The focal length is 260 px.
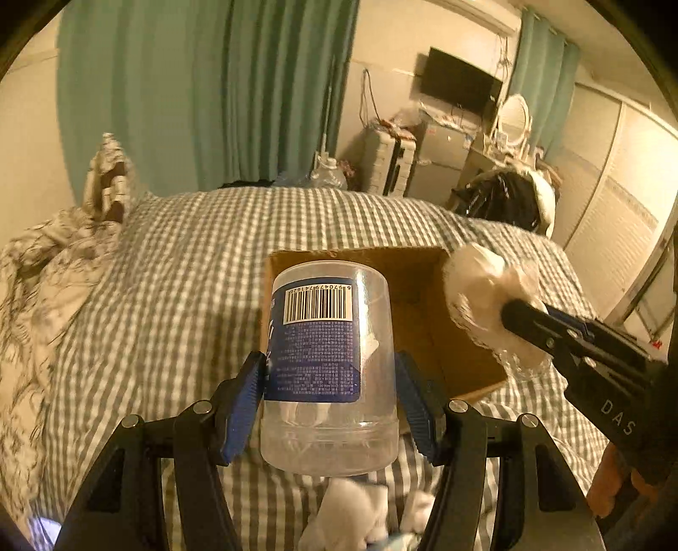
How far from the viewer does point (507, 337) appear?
125 mm

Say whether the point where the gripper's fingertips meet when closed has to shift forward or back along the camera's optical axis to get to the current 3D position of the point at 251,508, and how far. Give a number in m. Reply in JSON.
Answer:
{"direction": "forward", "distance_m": 0.058}

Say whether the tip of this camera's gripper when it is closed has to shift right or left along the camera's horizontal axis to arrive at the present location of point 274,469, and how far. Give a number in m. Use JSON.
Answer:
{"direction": "left", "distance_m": 0.058}

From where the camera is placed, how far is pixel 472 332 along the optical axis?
136mm

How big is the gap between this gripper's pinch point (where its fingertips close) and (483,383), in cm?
19.4

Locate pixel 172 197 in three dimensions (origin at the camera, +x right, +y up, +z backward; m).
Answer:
(-0.382, 0.225, -0.527)

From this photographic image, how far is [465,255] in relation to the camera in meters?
0.137

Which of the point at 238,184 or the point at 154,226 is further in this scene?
the point at 238,184

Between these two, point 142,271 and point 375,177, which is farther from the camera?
point 375,177

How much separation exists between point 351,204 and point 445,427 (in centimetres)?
51.1

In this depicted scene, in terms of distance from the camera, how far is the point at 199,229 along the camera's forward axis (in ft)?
1.424

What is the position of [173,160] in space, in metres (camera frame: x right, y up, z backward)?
(-0.778, 0.650, -1.017)

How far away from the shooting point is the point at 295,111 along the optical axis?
66.38 inches

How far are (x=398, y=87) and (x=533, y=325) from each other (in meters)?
2.172

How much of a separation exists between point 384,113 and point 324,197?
66.74 inches

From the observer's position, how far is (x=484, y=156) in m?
1.597

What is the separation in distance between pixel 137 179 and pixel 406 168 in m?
1.637

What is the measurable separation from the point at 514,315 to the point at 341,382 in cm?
10.7

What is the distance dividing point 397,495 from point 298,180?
1.946 meters

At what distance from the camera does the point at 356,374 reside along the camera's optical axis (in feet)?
0.301

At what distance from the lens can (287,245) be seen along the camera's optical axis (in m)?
0.428

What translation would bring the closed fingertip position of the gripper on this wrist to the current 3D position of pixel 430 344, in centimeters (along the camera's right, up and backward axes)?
(13.9, -4.0, -20.1)

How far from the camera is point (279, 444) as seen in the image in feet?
0.275

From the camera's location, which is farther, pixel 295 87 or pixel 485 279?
pixel 295 87

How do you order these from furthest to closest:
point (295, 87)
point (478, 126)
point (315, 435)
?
point (478, 126) → point (295, 87) → point (315, 435)

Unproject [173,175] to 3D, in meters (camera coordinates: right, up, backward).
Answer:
(-0.784, 0.580, -1.057)

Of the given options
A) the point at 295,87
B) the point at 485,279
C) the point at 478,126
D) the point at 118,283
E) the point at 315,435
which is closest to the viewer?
the point at 315,435
